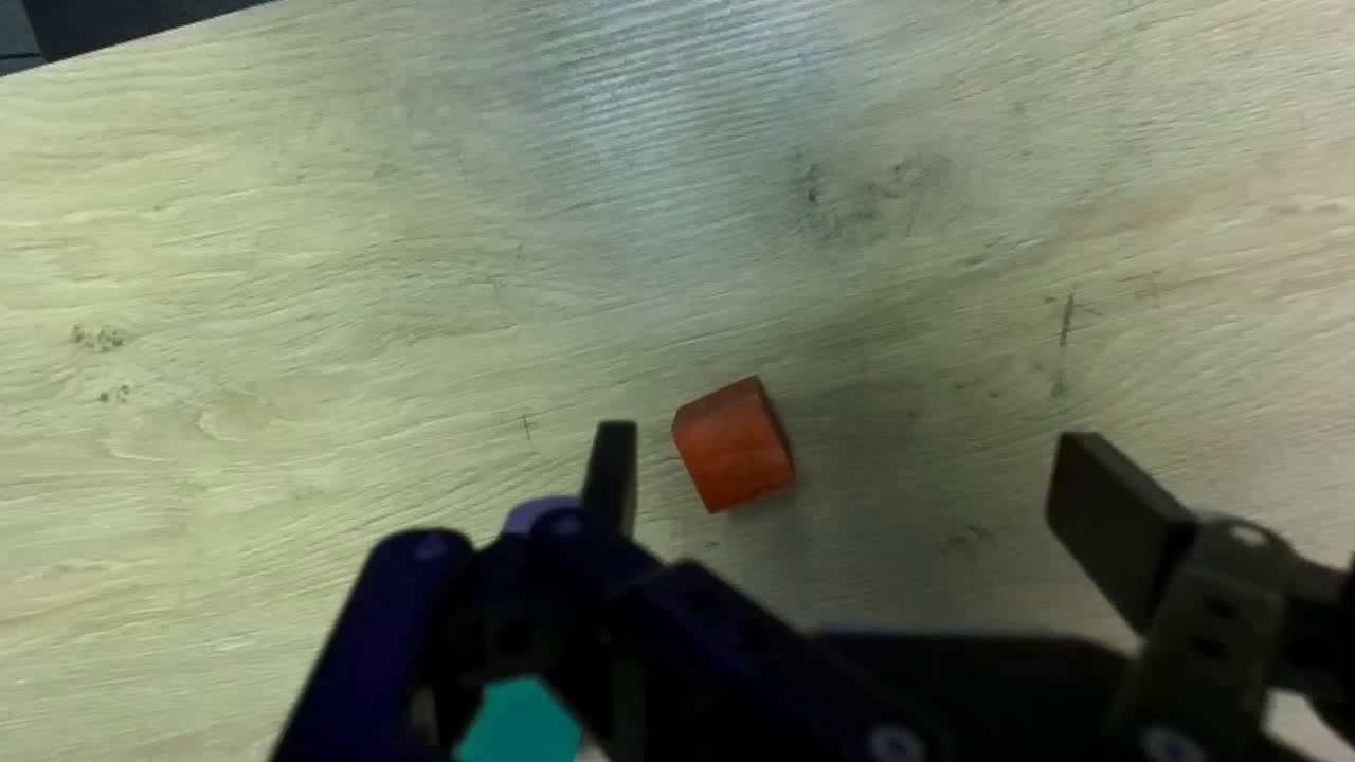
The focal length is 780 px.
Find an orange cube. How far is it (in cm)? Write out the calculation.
Location: (734, 450)
Opposite edges: (686, 468), (782, 425)
Size in pixels = √((782 - 686)² + (468 - 425)²) = 105 px
Physical size ≈ 4.2 cm
Distance from the camera = focal length × physical size / size in pixels = 780 × 4.2 / 105 = 31.2 cm
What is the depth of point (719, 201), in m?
0.33
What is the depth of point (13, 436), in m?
0.38
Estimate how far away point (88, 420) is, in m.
0.37
